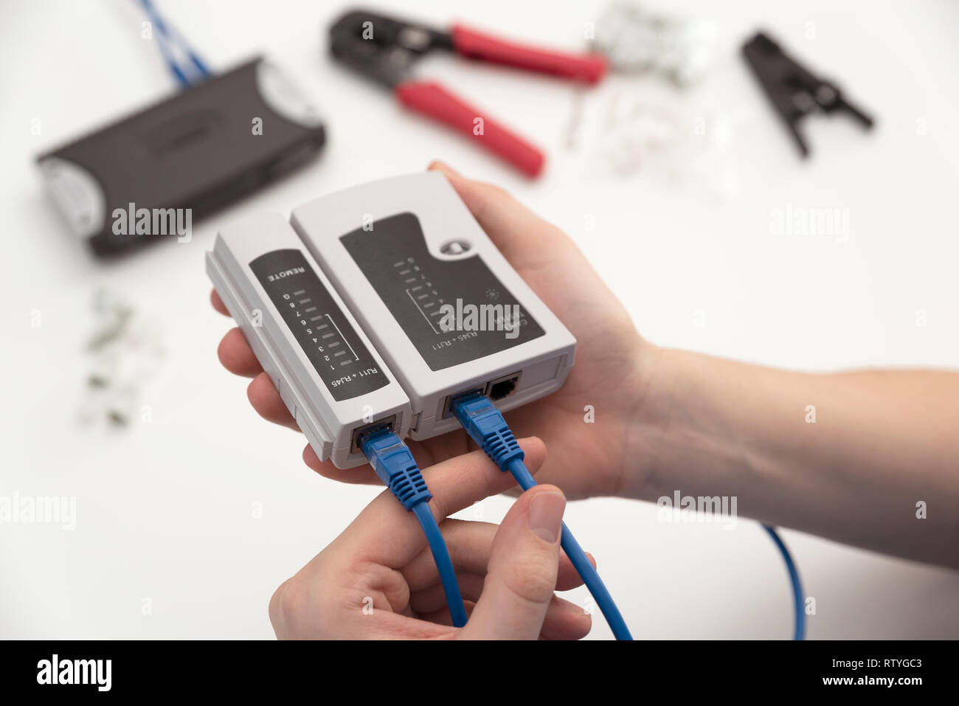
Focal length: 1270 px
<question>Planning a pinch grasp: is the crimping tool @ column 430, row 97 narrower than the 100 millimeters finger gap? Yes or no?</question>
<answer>yes</answer>
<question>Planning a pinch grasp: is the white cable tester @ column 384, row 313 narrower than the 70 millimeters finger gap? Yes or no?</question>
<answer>no</answer>
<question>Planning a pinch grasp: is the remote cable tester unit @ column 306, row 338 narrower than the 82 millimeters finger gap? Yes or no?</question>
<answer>yes</answer>
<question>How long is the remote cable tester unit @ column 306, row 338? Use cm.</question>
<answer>10.5 centimeters</answer>
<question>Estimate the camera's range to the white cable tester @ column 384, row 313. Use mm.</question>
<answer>501 millimeters</answer>
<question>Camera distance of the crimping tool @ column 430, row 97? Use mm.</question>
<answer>705 millimeters</answer>
